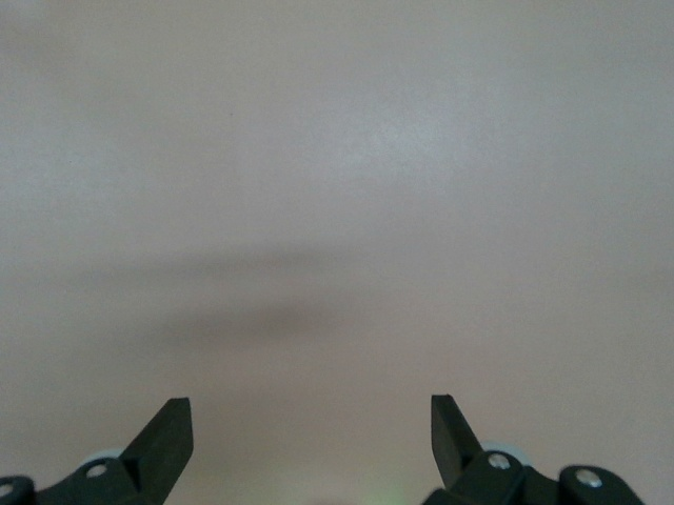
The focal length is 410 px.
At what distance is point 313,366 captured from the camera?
642mm

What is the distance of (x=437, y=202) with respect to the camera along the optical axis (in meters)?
0.602

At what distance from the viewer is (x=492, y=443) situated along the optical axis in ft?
2.175

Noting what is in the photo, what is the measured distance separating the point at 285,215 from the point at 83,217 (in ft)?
0.988

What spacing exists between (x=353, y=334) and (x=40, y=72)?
0.586m

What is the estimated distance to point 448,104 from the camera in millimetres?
580

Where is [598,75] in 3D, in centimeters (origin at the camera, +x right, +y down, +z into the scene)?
(36.8, -25.5, 57.4)

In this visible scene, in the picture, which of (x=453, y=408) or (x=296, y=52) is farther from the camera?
(x=296, y=52)

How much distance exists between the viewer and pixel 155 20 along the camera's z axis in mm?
556

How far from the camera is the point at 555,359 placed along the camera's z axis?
2.113ft

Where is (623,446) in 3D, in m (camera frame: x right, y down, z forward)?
(0.472, 0.320, 0.670)

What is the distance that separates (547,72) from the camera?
1.879 ft

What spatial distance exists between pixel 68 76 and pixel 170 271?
0.308 meters

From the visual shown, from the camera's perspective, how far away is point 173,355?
2.090 feet

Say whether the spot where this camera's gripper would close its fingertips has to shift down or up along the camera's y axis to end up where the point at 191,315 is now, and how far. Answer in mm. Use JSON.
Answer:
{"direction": "down", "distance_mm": 34}

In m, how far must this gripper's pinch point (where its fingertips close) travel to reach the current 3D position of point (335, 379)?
0.502

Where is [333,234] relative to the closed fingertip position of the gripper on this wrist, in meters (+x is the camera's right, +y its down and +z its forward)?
(0.002, -0.090, 0.445)

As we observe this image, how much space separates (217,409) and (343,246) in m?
0.334

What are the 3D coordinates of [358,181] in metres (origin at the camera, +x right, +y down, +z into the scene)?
(0.028, -0.106, 0.596)

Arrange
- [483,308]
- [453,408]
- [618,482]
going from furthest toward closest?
[483,308] → [453,408] → [618,482]

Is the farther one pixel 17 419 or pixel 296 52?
pixel 17 419

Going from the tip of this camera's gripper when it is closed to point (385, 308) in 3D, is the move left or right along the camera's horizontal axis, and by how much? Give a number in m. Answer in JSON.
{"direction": "right", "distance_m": 0.082}

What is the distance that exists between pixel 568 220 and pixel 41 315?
32.17 inches

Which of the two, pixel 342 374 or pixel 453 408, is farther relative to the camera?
pixel 342 374

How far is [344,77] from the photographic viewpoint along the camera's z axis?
572 mm

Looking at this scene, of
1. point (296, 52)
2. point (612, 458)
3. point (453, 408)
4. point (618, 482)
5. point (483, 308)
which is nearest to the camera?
point (618, 482)

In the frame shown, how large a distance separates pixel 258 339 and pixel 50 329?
0.325m
